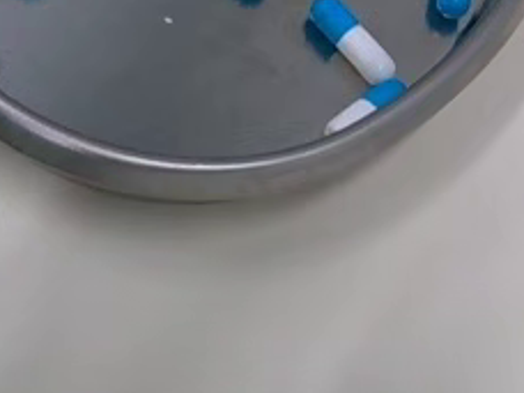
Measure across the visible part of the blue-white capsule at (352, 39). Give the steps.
Physical span ~ 2.4 cm
Endpoints: (316, 0), (388, 78)
Apparent span = sqrt((388 - 316)**2 + (78 - 0)**2) = 106 px
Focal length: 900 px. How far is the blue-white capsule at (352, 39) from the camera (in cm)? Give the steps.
Depth = focal length * physical span / apparent span = 900 * 2.4 / 106 = 20.4 cm
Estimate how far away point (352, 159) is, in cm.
17.5
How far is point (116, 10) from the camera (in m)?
0.199
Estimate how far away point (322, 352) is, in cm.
17.1
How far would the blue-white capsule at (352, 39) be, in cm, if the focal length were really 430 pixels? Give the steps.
Depth = focal length * physical span / apparent span = 430 * 2.4 / 106 = 9.7 cm
